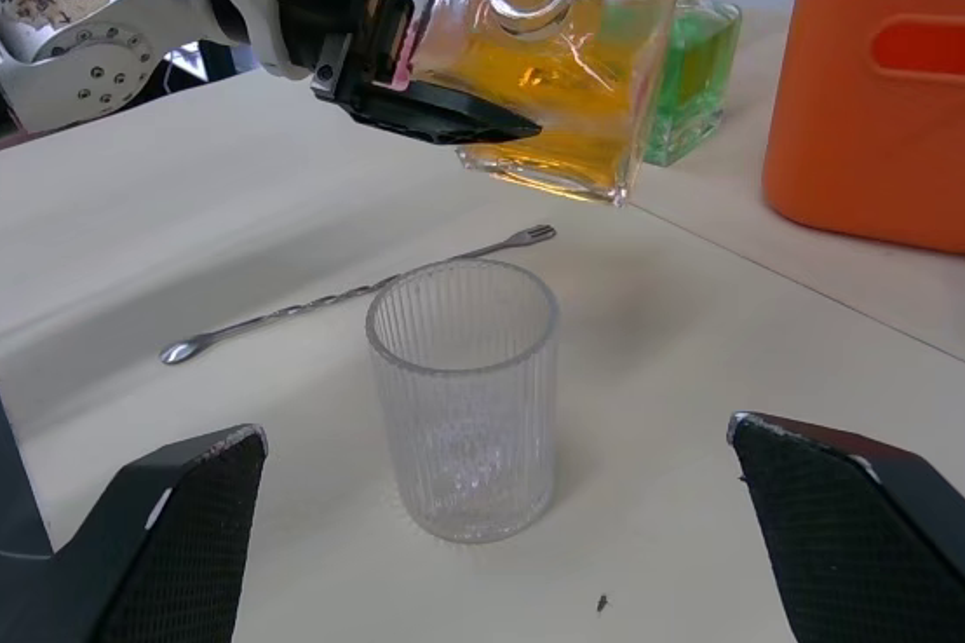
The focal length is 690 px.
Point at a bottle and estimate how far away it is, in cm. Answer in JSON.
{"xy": [566, 51], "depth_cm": 25.6}
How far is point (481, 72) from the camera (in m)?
0.27
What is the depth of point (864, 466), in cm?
7.3
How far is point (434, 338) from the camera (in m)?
0.28
